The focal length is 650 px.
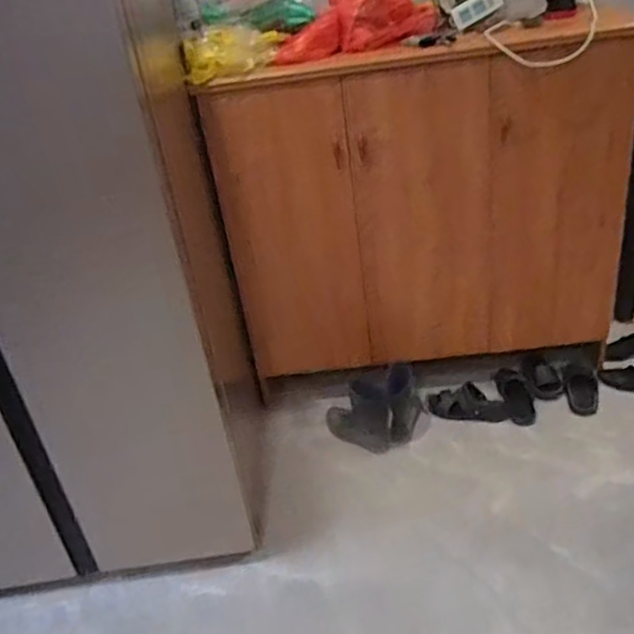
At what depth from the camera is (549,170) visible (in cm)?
203.3

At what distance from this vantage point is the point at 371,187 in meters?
2.05

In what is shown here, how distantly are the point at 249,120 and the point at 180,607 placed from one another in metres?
1.35

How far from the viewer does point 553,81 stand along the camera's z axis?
1.84 m

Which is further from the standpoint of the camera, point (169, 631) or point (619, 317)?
point (619, 317)

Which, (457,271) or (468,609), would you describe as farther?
(457,271)

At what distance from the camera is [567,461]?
6.555 ft

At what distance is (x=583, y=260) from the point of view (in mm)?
2196

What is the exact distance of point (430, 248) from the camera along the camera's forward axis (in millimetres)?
2221

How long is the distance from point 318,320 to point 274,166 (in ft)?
1.78

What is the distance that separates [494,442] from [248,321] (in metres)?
0.92

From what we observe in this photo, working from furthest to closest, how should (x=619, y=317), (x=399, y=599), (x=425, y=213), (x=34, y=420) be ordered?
(x=619, y=317)
(x=425, y=213)
(x=399, y=599)
(x=34, y=420)

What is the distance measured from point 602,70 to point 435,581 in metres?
1.46

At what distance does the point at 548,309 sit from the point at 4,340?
1724 mm

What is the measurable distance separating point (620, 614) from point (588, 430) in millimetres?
689

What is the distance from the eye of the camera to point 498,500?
1.93 meters

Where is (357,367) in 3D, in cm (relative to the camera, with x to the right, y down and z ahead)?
(14.2, 17.7, 227.6)

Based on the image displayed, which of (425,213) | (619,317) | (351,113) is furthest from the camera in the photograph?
(619,317)

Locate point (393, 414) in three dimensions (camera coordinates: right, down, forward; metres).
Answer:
(0.247, 0.315, 2.120)

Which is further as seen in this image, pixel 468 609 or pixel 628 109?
pixel 628 109

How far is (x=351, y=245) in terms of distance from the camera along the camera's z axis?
2.11 meters

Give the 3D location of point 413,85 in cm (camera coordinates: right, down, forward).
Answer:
(27.4, -66.0, 186.3)

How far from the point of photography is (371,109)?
6.208 feet
